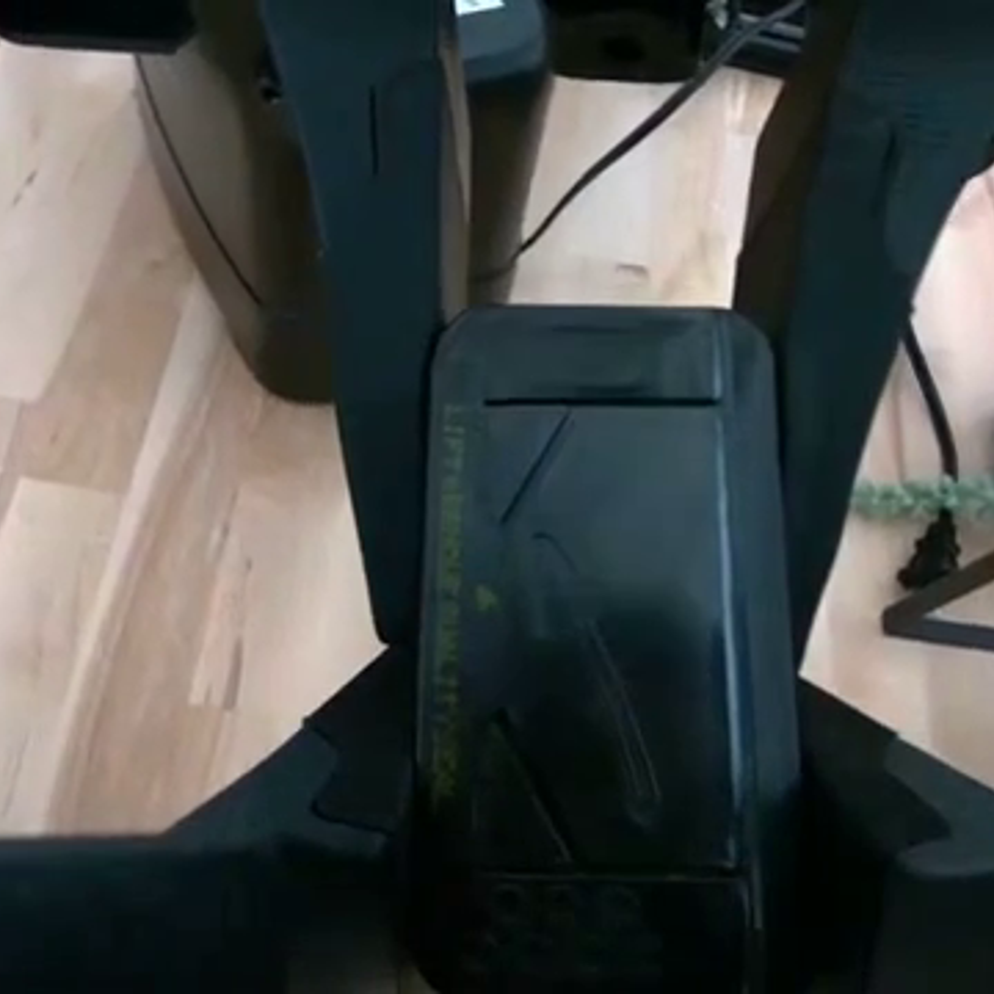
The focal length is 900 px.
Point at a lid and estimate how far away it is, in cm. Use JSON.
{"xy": [611, 556], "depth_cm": 7.4}
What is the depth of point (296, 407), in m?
0.401
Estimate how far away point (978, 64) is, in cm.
7.5
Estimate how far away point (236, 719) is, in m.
0.339
